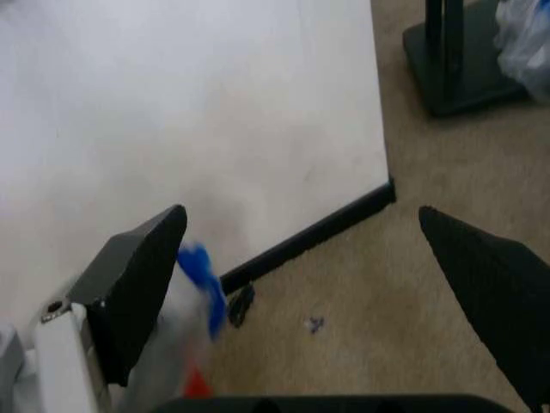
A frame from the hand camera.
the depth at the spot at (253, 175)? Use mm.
Approximately 586 millimeters.
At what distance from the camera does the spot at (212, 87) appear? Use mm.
Approximately 490 millimeters.
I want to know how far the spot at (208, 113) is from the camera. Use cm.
Approximately 51.0 centimeters.
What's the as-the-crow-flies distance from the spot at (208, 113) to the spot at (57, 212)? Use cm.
Approximately 33.4 centimeters.
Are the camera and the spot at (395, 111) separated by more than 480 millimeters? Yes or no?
Yes.
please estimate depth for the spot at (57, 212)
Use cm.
Approximately 54.2 centimeters.
